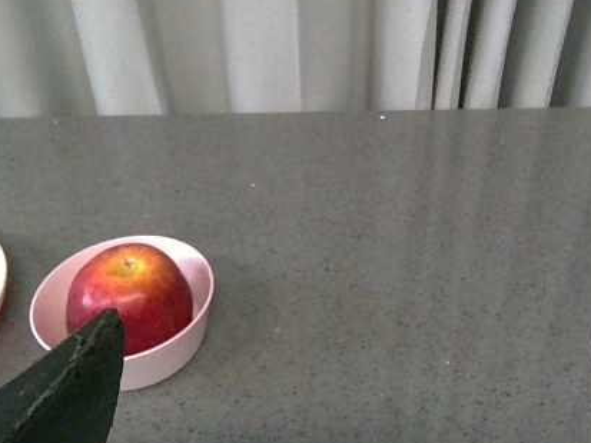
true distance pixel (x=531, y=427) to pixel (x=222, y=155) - 41.8 cm.
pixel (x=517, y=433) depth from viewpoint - 34.1 cm.
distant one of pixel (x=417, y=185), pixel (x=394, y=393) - Pixel (x=417, y=185).
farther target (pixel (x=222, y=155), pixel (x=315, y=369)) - Pixel (x=222, y=155).
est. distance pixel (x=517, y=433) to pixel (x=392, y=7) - 47.1 cm.
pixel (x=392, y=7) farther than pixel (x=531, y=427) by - 28.9 cm.
